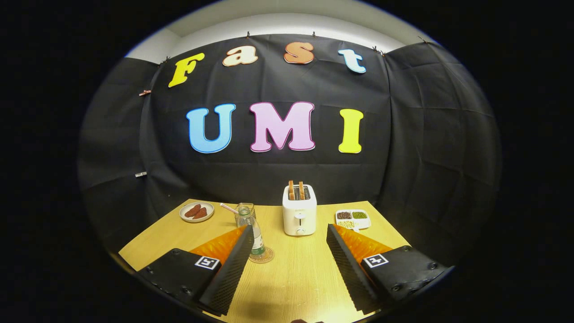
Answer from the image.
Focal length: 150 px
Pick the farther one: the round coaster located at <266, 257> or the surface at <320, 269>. round coaster located at <266, 257>
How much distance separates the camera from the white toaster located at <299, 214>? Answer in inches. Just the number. 18.8
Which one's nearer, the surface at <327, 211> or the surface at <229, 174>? surface at <327, 211>
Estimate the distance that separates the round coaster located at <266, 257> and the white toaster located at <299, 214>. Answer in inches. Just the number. 8.0
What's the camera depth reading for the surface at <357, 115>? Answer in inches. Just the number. 31.4
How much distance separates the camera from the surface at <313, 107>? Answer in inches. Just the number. 30.4
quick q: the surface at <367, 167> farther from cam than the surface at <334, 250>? Yes.
